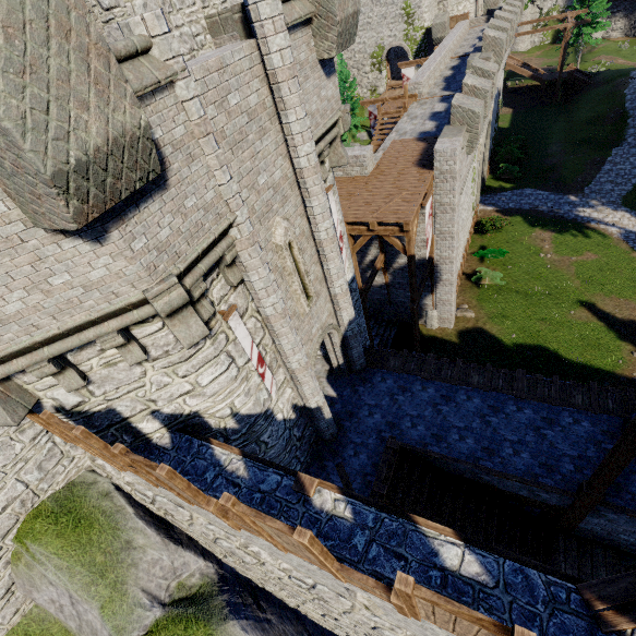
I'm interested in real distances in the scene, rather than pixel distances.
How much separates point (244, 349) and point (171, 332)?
5.58 ft

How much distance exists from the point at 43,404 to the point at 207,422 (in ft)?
9.76

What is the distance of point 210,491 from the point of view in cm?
634

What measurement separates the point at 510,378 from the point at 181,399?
1050cm

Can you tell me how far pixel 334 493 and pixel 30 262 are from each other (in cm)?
540

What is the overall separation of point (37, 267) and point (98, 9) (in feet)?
25.2

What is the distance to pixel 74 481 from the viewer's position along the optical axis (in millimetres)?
8767

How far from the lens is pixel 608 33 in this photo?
5256 centimetres

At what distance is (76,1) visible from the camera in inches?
129

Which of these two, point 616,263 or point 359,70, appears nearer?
point 616,263

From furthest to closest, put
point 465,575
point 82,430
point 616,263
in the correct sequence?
point 616,263
point 82,430
point 465,575

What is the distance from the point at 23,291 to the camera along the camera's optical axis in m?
4.43

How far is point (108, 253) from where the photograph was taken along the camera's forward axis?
450 cm

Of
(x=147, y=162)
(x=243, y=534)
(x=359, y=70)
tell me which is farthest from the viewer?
(x=359, y=70)

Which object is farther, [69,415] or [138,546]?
[138,546]

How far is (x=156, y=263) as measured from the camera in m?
4.95

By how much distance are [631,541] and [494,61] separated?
2461 centimetres

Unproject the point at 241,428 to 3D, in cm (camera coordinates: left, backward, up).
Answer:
(182, -833, -263)

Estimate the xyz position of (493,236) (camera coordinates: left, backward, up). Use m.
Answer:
(-13.70, -27.06, 6.37)

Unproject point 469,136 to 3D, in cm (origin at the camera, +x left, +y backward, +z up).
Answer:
(-687, -1576, 818)

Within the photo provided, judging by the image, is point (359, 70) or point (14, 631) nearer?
point (14, 631)

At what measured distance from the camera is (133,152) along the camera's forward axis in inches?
158

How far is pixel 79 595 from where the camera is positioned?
770cm
